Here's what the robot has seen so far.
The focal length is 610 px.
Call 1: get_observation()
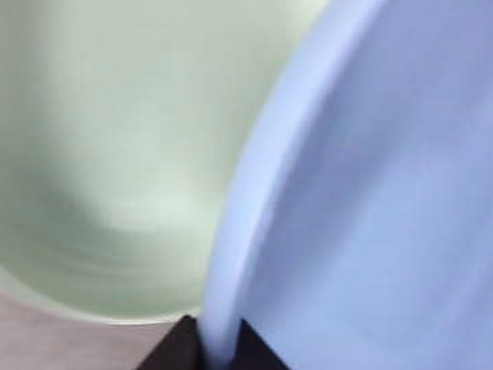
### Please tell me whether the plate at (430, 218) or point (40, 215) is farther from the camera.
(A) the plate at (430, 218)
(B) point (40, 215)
B

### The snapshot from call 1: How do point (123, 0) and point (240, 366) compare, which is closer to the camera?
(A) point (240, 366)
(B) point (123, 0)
A

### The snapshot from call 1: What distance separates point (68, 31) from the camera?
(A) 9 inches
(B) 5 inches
A

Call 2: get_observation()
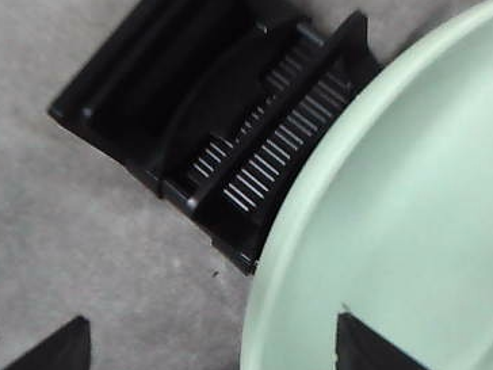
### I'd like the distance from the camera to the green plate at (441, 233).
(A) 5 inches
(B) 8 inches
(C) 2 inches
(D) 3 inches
B

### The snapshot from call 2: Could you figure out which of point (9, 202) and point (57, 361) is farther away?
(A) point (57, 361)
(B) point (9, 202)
B

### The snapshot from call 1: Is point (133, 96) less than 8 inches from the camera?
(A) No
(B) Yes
A

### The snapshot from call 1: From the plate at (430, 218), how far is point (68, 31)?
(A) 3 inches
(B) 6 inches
B

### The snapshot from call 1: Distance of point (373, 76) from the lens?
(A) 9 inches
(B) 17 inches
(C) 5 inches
C

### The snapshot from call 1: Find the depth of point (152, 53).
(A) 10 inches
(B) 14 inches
A

